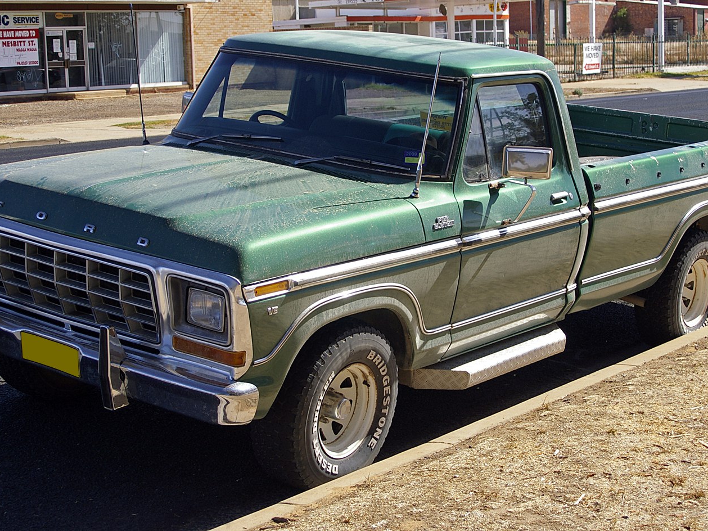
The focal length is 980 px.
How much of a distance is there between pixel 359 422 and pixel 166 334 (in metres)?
1.12

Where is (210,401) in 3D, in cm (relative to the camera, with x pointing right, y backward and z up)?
(-57, -387, -54)

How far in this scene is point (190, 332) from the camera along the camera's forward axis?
3.97 metres

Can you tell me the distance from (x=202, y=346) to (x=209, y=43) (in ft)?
108

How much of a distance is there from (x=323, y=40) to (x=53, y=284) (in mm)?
2188

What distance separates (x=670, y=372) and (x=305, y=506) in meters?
2.67

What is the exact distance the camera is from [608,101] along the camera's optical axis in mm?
28386

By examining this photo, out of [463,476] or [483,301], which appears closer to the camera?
[463,476]

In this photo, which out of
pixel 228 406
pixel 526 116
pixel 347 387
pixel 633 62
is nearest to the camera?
pixel 228 406

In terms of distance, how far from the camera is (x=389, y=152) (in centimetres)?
504

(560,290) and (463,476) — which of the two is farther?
(560,290)

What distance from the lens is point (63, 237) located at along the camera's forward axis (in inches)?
167

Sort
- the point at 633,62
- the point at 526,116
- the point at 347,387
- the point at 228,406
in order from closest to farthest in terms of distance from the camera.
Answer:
the point at 228,406 → the point at 347,387 → the point at 526,116 → the point at 633,62

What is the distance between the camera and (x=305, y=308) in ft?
13.4

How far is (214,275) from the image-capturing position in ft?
12.5

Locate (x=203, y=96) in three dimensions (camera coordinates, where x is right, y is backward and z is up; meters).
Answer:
(-0.89, -5.79, 1.00)

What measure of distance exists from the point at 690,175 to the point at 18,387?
14.0ft

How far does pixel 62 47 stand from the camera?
30706 mm

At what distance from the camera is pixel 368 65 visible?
5258 mm

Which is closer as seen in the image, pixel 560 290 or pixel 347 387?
pixel 347 387

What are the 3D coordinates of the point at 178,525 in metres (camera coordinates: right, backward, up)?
(-0.75, -4.18, -1.11)

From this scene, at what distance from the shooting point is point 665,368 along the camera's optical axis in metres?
5.78

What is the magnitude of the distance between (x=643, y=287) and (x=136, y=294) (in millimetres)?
3509
